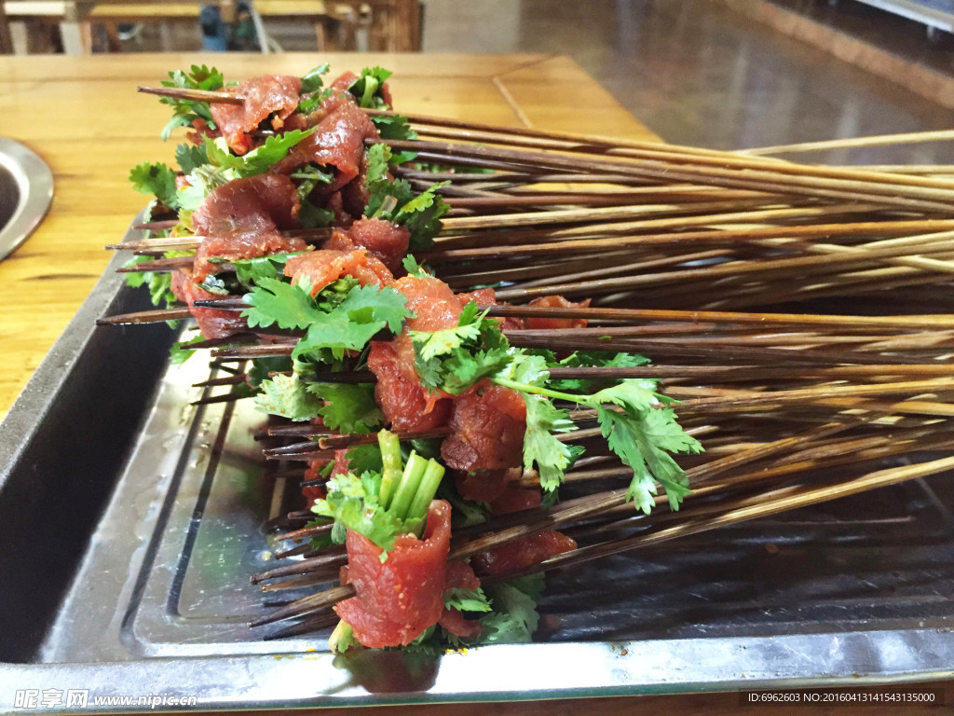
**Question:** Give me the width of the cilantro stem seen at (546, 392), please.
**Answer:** Roughly 0.2 centimeters.

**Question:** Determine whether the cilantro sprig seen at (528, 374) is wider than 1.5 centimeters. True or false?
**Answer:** True.

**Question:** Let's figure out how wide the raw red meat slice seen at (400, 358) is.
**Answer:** Roughly 2.5 centimeters.

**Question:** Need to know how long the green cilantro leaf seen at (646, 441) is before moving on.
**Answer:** Roughly 3.7 centimeters.

